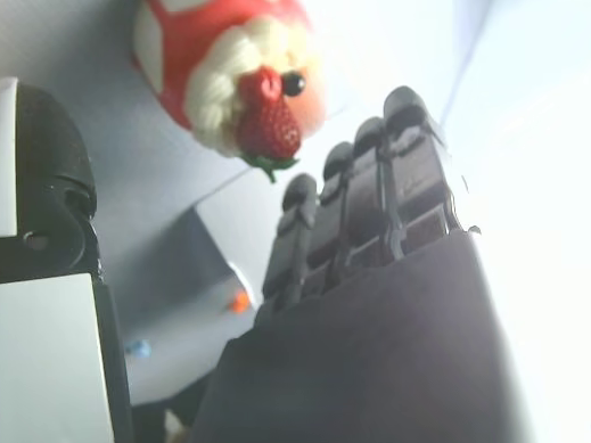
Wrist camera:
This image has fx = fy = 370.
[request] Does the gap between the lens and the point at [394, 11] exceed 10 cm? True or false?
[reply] true
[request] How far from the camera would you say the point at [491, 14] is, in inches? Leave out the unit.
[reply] 11.0
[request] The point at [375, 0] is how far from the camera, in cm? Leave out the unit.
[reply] 20.4
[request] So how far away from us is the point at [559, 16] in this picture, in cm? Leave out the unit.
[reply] 24.5
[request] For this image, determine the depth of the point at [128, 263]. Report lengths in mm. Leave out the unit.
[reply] 269
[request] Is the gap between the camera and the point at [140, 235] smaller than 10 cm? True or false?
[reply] false
